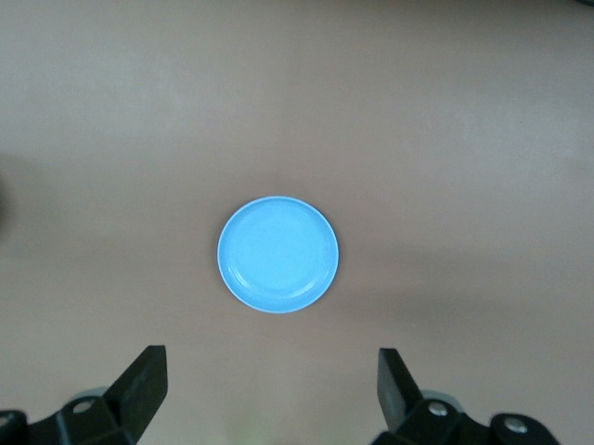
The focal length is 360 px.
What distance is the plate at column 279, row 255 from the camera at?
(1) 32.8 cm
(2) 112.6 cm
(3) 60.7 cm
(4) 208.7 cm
(3) 60.7 cm
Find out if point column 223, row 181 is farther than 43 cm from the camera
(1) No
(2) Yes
(2) Yes
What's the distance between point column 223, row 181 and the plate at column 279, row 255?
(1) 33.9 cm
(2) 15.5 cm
(2) 15.5 cm
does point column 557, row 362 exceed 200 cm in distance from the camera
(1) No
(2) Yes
(1) No
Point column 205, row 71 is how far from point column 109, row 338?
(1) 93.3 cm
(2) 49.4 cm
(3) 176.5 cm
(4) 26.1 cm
(2) 49.4 cm
